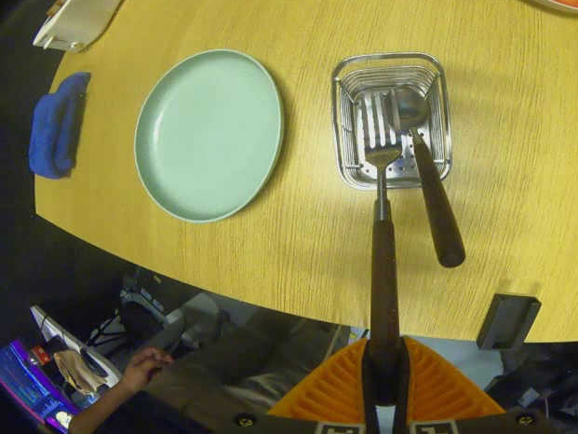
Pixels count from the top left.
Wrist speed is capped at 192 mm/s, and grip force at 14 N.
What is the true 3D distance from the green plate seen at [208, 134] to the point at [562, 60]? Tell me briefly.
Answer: Approximately 0.405 metres.
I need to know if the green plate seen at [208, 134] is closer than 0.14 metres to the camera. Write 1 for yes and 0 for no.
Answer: 0
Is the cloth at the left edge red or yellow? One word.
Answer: Blue
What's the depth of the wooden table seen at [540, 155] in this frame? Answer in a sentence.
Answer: It's about 0.212 metres away.
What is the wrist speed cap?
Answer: 192 mm/s
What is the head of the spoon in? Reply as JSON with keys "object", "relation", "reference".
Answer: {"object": "spoon head", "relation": "in", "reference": "metal wire basket"}
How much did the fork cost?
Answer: I can't tell the fork's price from a photo.
